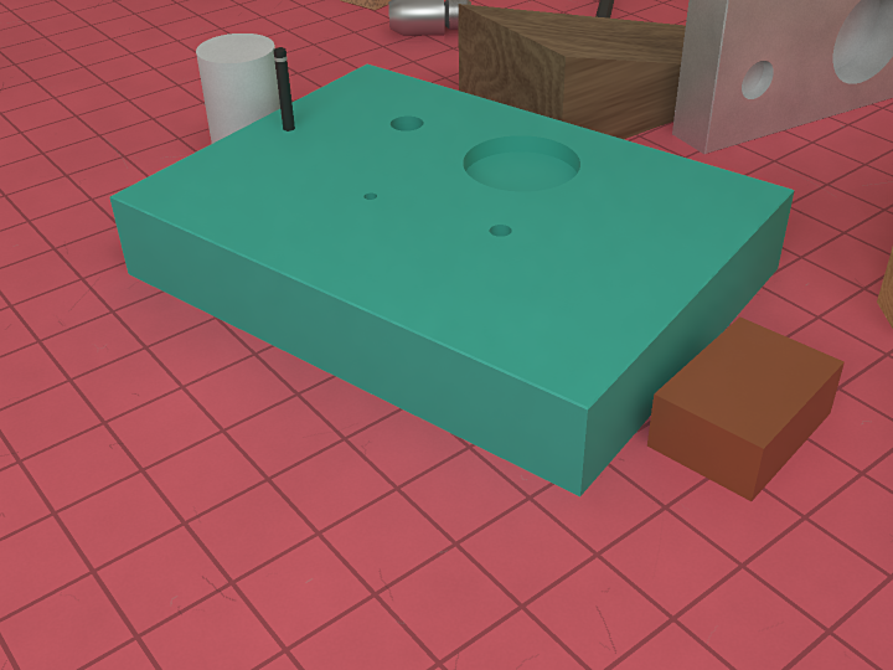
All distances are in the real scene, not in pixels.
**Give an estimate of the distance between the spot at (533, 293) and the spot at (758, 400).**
7 cm

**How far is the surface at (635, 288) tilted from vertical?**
90°

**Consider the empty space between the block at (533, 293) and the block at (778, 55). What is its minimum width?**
6 cm

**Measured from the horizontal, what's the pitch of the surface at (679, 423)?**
90°

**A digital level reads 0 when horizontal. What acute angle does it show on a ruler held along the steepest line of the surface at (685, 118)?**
90°

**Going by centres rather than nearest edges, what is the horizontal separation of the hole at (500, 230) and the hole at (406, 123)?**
8 cm

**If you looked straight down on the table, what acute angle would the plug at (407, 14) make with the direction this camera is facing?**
89°

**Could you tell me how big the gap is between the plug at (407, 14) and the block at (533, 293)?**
10 cm

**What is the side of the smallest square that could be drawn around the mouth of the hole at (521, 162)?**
4 cm

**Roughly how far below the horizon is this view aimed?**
37°

